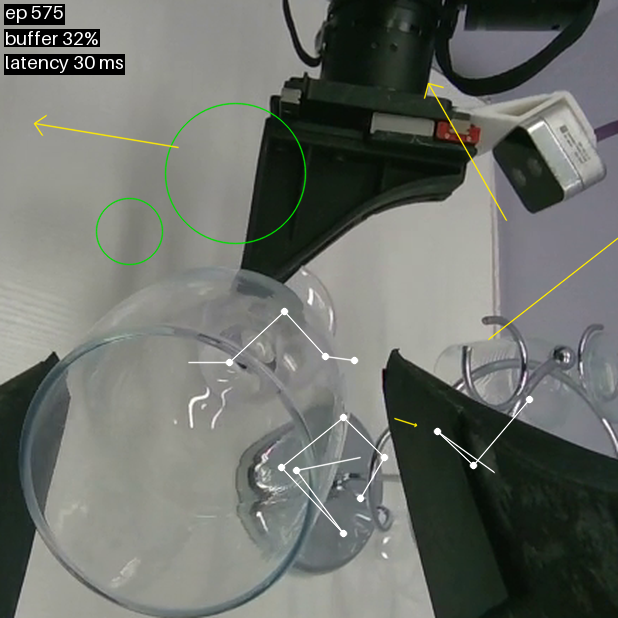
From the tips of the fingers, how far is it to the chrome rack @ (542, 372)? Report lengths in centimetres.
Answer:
20.2
